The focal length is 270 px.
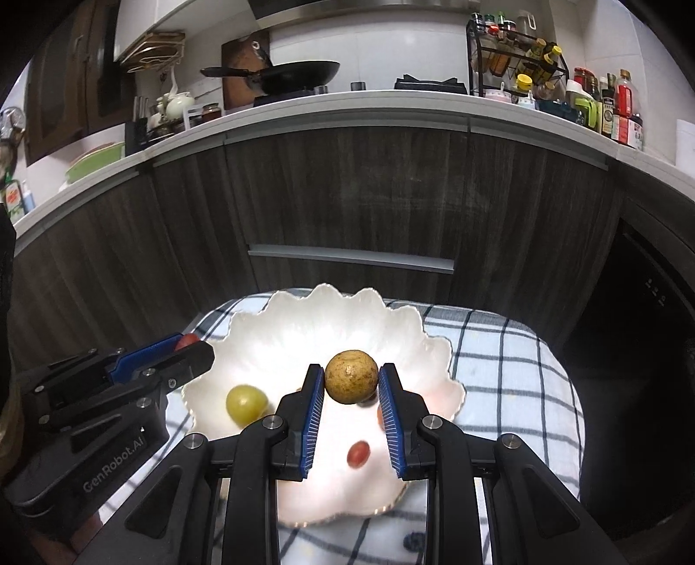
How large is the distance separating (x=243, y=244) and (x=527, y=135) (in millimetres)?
793

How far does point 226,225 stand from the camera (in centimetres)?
72.2

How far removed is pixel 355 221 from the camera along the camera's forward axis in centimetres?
61.9

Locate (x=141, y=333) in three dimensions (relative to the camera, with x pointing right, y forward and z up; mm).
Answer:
(-756, 743, -118)

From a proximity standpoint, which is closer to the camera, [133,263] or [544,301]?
[544,301]

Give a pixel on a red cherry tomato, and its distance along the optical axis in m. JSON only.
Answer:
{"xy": [359, 453], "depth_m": 0.226}

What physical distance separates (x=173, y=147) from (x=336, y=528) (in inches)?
36.23

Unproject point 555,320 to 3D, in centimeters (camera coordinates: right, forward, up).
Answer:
(59.3, 61.2, -5.6)

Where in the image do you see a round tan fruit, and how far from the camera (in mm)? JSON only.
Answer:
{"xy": [352, 378], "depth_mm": 114}

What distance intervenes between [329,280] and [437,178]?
39.9 centimetres

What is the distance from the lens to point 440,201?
533 millimetres

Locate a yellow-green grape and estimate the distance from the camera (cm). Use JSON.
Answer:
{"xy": [246, 403], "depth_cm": 24.3}

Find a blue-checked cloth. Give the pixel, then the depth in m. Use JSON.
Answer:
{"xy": [500, 370], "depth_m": 0.304}

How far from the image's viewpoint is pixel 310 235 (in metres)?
0.68

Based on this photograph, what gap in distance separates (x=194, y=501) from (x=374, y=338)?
30.1 centimetres

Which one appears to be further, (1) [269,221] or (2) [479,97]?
(1) [269,221]

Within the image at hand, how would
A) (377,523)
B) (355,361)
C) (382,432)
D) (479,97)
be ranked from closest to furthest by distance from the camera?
(355,361), (377,523), (382,432), (479,97)

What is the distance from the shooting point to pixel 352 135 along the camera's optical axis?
1.605 feet

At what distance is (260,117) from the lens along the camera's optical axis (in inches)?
18.80

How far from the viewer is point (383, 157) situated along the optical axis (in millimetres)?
506

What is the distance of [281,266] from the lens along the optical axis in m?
0.77
